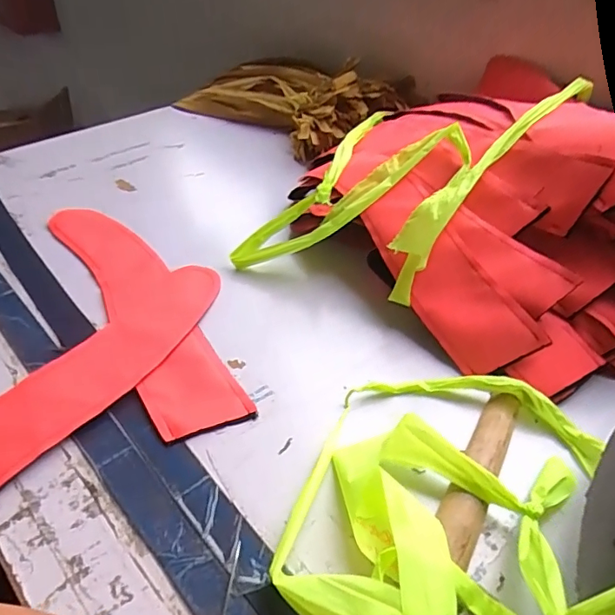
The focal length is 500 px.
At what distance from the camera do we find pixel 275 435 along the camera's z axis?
492 mm

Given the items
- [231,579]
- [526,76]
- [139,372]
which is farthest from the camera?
[526,76]

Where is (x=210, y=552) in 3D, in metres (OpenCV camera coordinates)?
(-0.080, 0.201, 0.408)

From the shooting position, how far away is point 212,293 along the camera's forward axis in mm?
611

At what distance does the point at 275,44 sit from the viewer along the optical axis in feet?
3.404

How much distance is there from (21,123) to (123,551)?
1.654 m

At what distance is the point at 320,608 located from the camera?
1.139 ft

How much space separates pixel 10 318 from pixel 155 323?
0.180m

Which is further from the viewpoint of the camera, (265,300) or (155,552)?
(265,300)

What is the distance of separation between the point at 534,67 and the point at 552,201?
1.218 ft

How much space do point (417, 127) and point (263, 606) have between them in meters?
0.632

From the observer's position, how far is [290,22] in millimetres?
1005

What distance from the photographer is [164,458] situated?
0.468 metres

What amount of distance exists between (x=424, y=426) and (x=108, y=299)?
402 mm

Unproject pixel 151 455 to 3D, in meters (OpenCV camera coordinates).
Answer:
(-0.147, 0.140, 0.467)

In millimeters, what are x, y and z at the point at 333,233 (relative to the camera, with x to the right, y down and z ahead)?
(34, -96, 641)

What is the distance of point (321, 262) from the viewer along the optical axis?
669 millimetres

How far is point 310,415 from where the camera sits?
51.1 cm

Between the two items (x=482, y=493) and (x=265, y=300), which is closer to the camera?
(x=482, y=493)

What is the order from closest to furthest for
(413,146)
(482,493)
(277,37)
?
1. (482,493)
2. (413,146)
3. (277,37)

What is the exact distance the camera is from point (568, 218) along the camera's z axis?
1.827ft

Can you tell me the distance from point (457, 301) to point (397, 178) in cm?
18.4
